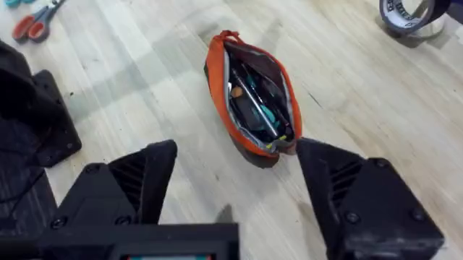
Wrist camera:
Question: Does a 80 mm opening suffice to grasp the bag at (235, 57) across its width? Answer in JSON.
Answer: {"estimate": false}

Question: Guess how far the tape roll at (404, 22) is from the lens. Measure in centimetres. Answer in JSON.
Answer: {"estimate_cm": 46.7}

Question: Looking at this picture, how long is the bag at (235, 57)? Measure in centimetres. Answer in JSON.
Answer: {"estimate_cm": 21.8}

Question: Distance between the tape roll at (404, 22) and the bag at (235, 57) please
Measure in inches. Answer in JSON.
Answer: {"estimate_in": 12.1}

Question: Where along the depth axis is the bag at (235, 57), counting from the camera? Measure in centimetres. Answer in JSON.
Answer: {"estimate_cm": 44.1}

